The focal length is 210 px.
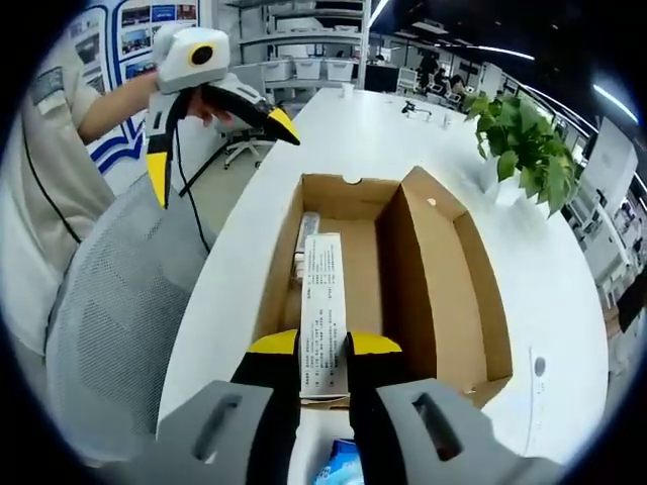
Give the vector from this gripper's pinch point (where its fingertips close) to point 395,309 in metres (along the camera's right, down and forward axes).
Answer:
(0.079, 0.035, 0.122)

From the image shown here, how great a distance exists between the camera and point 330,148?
21.78 inches

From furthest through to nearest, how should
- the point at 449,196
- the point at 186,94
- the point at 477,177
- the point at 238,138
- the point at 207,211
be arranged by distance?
the point at 238,138 → the point at 207,211 → the point at 477,177 → the point at 449,196 → the point at 186,94

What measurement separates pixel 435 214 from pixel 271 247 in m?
0.269

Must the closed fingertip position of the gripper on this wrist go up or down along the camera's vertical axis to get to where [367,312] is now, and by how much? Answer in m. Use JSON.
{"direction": "down", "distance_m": 0.041}

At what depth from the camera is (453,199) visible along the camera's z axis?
0.319m

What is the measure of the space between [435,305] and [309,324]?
0.436 ft

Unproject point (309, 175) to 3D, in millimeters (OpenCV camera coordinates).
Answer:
(-21, -93, 304)

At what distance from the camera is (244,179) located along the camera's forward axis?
1.753m

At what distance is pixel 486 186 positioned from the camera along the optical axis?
1.488ft

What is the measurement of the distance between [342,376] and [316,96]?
1279mm

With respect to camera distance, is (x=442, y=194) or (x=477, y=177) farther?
(x=477, y=177)

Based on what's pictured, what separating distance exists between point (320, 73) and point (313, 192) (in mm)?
2194

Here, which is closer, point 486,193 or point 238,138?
point 486,193

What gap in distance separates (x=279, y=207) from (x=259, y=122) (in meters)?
0.198

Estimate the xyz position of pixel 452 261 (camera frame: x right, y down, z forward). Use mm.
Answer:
(183, 32, 264)

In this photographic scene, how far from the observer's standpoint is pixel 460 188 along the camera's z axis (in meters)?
0.467

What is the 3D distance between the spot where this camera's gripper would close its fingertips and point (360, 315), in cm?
14.3

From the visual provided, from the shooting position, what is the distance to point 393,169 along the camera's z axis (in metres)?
0.495

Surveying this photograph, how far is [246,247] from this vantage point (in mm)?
327

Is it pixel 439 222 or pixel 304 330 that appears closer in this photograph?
pixel 304 330

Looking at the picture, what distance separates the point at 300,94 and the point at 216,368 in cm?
336.5

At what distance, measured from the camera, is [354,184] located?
1.017 ft

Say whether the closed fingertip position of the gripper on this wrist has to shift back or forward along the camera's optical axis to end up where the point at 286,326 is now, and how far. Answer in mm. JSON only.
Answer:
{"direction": "forward", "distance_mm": 117}

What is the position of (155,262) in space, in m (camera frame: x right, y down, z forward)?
(-0.243, 0.034, 0.234)

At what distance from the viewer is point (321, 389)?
0.092 meters

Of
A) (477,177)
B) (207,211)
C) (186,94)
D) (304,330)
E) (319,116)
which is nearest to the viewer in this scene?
(304,330)
